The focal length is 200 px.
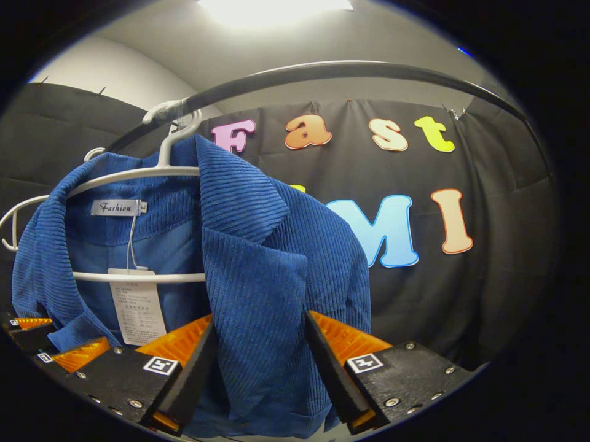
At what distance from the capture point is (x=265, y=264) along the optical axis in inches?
4.96

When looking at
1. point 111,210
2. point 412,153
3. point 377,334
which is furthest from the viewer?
point 412,153

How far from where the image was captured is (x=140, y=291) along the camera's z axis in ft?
0.38

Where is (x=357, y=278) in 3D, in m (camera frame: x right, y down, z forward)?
(0.068, 0.067, 0.192)

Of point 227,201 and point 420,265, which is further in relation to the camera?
point 420,265

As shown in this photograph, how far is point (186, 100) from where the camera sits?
5.04 inches

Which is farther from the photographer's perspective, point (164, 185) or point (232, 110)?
point (232, 110)

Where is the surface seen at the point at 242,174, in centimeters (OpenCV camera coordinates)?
(-3.7, -3.9, 13.5)

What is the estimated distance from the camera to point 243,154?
912 mm

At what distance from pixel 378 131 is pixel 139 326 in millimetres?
1045

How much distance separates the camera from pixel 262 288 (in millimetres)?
123

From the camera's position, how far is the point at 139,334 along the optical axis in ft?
0.34

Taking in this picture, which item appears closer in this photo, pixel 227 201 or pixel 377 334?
pixel 227 201

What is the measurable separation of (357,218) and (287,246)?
0.59 metres

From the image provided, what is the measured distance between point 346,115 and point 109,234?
3.469ft

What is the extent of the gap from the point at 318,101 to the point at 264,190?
1.08 meters

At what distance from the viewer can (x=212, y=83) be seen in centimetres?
169.2

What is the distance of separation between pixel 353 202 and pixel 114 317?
0.74 metres

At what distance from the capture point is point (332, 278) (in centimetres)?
16.7

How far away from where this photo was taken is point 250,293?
12.0cm

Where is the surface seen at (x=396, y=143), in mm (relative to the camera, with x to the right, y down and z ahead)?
(480, -396, 747)

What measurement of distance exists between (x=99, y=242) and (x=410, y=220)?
0.80m

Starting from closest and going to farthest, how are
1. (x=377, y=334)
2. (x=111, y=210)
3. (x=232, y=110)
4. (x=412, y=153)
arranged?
(x=111, y=210) → (x=377, y=334) → (x=412, y=153) → (x=232, y=110)
